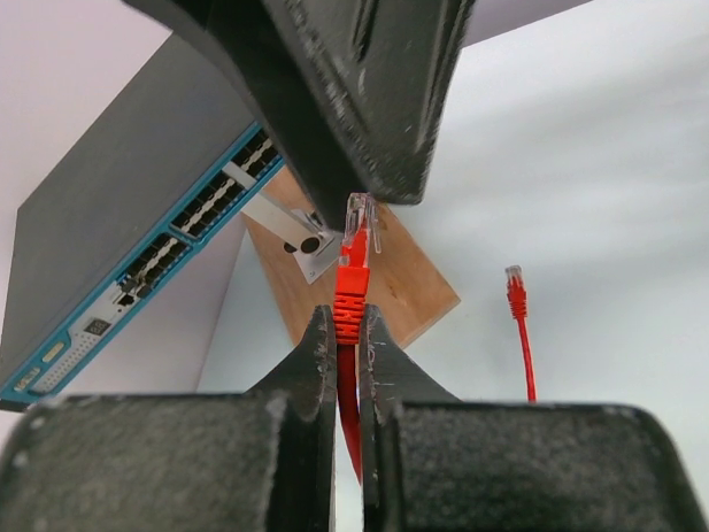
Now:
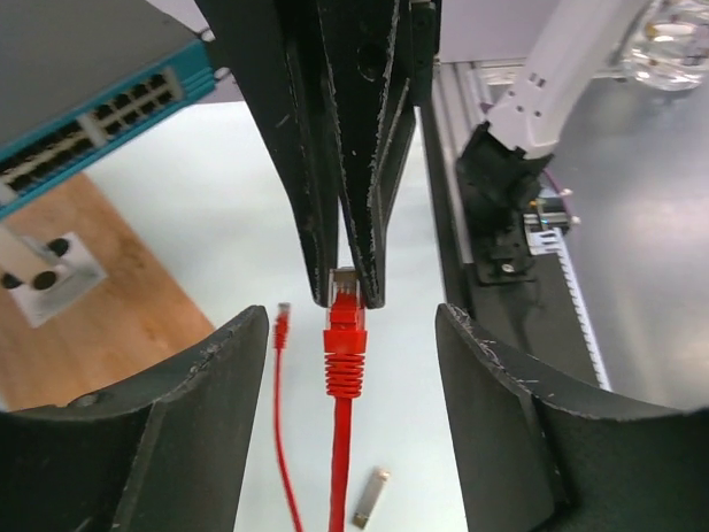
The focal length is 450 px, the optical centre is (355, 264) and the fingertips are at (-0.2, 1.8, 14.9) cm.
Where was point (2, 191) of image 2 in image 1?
[244, 177]
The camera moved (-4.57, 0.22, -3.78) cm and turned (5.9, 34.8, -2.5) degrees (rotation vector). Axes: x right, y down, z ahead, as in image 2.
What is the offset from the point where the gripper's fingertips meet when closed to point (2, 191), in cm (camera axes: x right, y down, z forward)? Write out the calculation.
In image 1: (244, 177)
Lens distortion: small
With the camera's turn undone = (244, 177) rotated by (-5.9, -34.8, 2.5) degrees = (-143, 183)
Shift in x = -143 − 2 = -145 px
Pixels from centre = -143 − 355 = -498 px
Depth = (focal length × move right − pixels from centre × move ahead) ÷ shift = (450 × (-4.57) − (-498) × (-3.78)) ÷ (-145) = (-2056.5 − 1882.44) ÷ (-145) = -3938.94 ÷ (-145) = 27.2 cm
Right of the camera ≈ -21.6 cm
Down from the camera ≈ -4.5 cm
Offset = (right, down, depth) − fingertips = (-21.6, -4.5, 27.2) − (-0.2, 1.8, 14.9) = (-21.4, -6.3, 12.3) cm
Is that point where the fingertips would close? no
